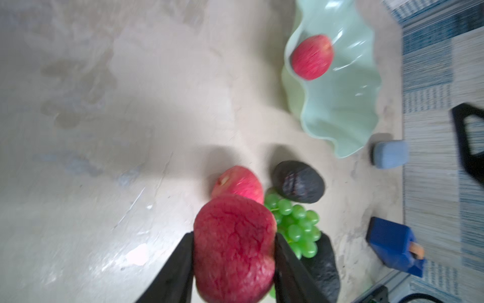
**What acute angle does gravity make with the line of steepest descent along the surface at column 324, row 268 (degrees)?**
56°

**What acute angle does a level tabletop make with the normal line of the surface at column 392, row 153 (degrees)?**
83°

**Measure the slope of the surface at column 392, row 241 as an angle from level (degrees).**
86°

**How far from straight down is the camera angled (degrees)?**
34°

